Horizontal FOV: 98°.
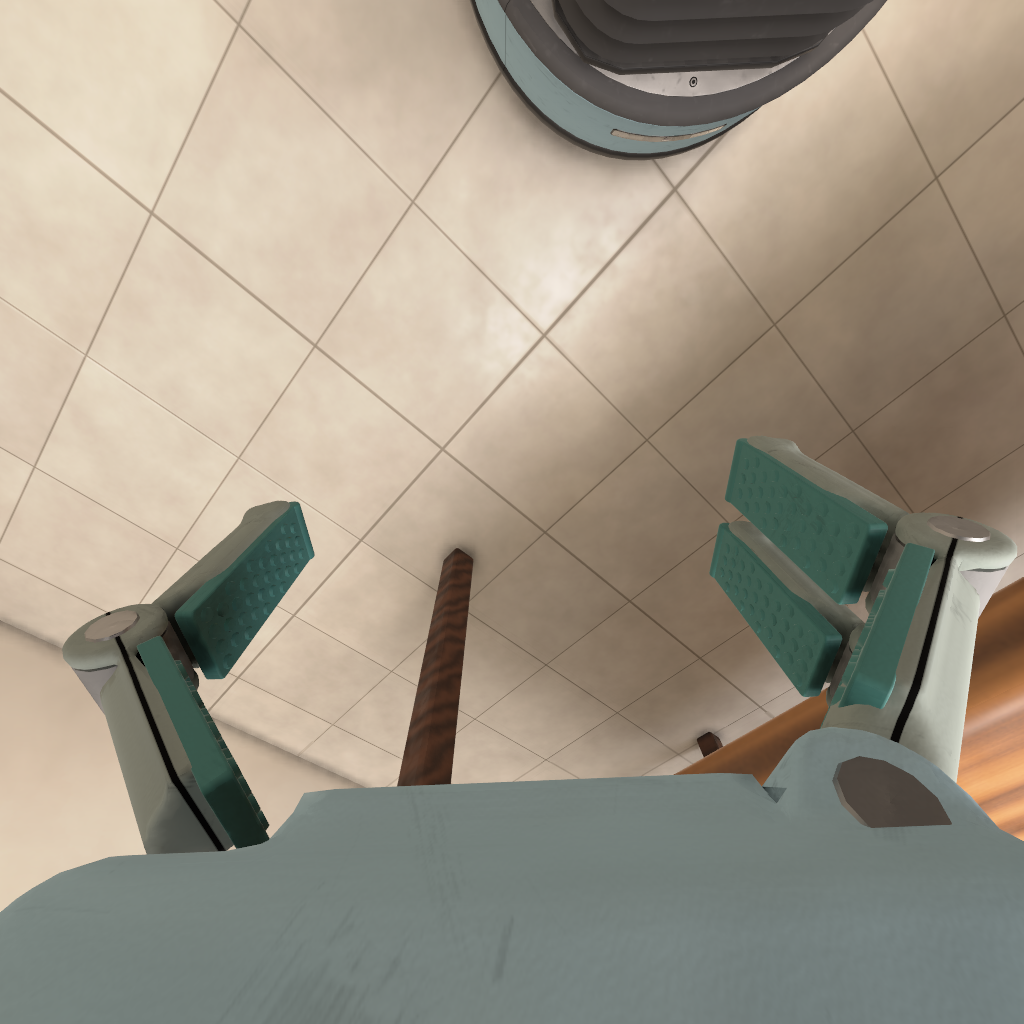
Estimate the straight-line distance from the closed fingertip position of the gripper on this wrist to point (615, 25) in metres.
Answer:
0.523

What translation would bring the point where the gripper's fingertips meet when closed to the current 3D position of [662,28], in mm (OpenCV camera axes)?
(135, -436, 270)

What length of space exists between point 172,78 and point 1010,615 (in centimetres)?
108.9

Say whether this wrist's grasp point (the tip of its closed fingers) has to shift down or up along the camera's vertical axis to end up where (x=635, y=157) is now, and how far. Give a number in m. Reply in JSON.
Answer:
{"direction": "up", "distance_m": 0.508}

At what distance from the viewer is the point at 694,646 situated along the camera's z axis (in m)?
1.203

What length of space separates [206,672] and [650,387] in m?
0.892

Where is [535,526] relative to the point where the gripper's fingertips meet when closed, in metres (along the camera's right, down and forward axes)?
(0.053, 0.031, 0.886)

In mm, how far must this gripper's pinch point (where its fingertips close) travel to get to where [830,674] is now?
84

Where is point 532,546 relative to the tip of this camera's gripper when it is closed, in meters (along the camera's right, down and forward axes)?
(0.047, 0.079, 0.911)

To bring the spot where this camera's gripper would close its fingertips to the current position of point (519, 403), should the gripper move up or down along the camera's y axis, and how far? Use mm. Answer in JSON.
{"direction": "up", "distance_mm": 217}

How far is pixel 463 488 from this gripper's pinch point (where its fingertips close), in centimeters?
84.6

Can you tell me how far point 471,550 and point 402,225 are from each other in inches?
25.51

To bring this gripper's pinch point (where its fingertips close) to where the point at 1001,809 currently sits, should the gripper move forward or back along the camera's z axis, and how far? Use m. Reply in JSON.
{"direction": "forward", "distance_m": 0.105}

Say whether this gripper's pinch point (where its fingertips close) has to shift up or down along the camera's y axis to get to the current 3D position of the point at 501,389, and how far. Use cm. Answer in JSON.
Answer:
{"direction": "up", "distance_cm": 24.1}

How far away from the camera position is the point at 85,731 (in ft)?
3.573

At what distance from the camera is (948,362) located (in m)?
0.859

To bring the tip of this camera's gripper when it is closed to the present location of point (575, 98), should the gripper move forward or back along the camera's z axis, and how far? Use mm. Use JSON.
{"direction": "forward", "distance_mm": 378}

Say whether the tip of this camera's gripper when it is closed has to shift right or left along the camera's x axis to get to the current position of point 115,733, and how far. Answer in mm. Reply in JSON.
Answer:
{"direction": "left", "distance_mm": 61}

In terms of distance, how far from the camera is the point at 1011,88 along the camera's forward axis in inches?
26.37

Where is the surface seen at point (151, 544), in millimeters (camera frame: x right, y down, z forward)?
(-826, 74, 1021)
